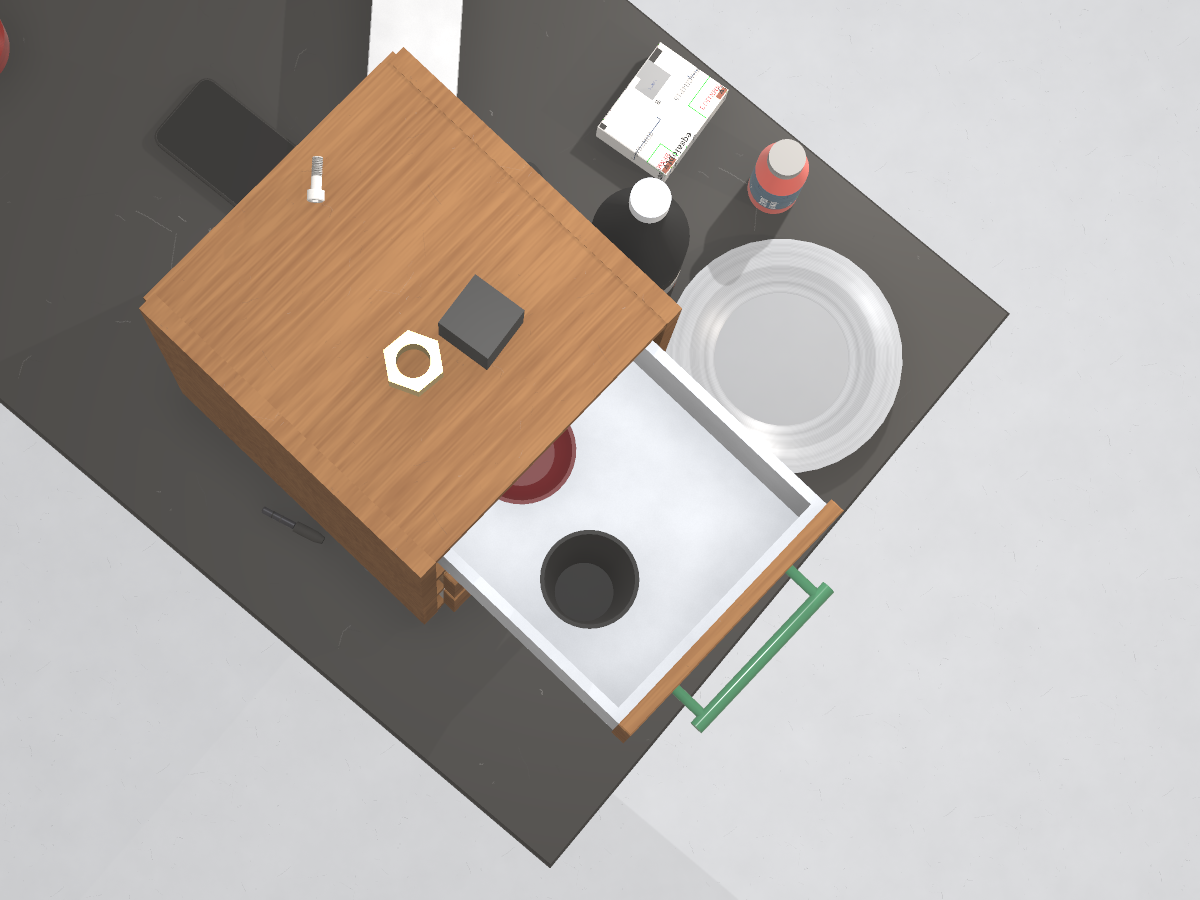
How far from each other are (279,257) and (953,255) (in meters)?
1.417

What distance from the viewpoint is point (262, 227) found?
2021mm

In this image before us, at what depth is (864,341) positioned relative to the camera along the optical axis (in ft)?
7.754

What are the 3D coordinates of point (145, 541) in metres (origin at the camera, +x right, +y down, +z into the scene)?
(-0.506, 0.102, 3.183)

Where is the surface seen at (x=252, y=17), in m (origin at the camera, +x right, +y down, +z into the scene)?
(-0.290, -0.361, 2.390)

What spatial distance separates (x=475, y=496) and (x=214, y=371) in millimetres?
203

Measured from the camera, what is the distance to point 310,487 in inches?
82.62

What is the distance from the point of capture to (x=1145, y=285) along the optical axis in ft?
10.793

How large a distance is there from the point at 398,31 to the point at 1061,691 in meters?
1.269

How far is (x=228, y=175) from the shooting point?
2.359 m

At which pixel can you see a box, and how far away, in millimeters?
(661, 112), 2365 millimeters

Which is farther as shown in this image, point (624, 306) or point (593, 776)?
point (593, 776)

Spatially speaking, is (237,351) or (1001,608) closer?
(237,351)

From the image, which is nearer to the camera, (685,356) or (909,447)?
(685,356)

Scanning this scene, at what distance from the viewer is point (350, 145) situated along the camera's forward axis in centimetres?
203.4

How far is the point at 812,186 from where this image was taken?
239.2 cm

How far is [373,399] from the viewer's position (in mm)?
2006

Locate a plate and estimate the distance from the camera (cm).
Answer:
(792, 348), 236.5 cm

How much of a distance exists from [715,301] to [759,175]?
0.114 meters
